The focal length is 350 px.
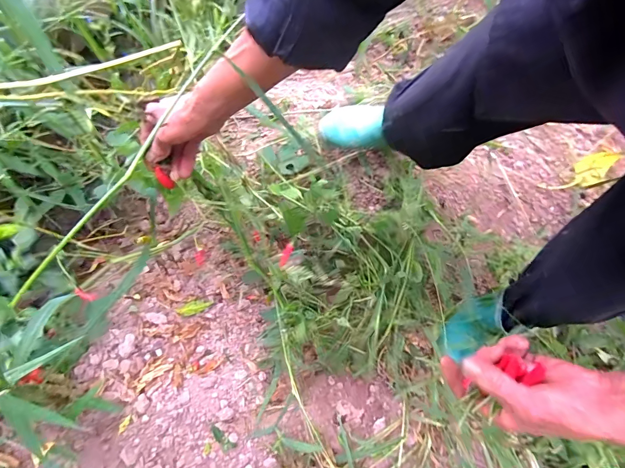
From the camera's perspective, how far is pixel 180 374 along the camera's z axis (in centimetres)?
68.3

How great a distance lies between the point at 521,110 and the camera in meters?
0.35

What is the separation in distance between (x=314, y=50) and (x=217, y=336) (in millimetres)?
622

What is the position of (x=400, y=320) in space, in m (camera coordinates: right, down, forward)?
(0.186, 0.182, 0.740)

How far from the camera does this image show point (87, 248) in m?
0.92

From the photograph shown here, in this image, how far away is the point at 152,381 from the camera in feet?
2.23

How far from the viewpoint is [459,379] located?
13.67 inches

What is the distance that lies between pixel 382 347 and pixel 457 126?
1.700ft

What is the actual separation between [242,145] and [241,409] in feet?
2.00

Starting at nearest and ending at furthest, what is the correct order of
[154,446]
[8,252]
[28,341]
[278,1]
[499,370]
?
[278,1]
[499,370]
[28,341]
[8,252]
[154,446]

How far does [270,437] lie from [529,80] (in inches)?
26.57

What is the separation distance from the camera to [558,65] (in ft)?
1.05

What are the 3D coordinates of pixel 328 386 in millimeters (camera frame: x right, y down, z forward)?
(33, 317, 726)

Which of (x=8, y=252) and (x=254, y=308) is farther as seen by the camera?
(x=254, y=308)

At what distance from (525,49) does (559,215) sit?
0.66 metres

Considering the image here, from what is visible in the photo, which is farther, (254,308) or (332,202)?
(254,308)

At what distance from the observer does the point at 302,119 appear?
0.90m

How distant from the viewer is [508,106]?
0.35m

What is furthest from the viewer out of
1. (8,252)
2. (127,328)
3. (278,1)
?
(127,328)

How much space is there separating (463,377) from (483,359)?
37 mm

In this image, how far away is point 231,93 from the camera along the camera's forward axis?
390mm

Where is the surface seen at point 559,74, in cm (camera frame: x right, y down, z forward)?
(22.7, -14.7, 32.2)

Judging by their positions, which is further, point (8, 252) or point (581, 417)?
point (8, 252)
